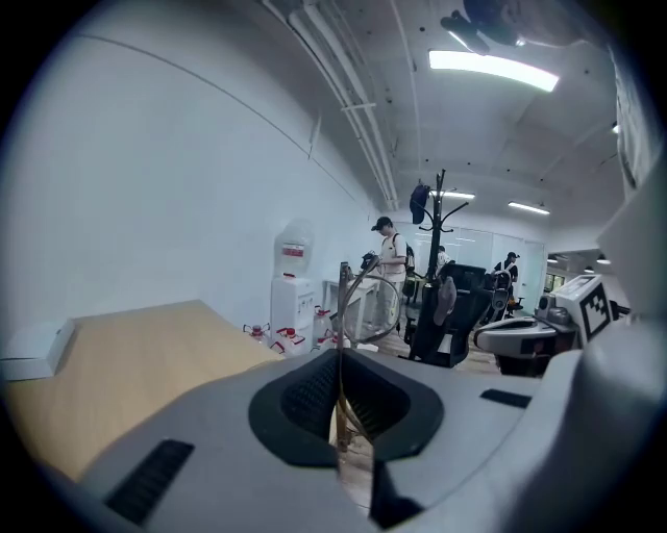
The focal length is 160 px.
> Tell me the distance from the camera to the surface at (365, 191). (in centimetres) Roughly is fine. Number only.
333
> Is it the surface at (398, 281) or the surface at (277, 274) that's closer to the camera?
surface at (277, 274)
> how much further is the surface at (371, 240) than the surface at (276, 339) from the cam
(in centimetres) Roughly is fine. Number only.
319
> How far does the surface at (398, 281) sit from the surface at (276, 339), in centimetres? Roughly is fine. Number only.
172
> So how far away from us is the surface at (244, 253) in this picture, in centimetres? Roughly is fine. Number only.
106
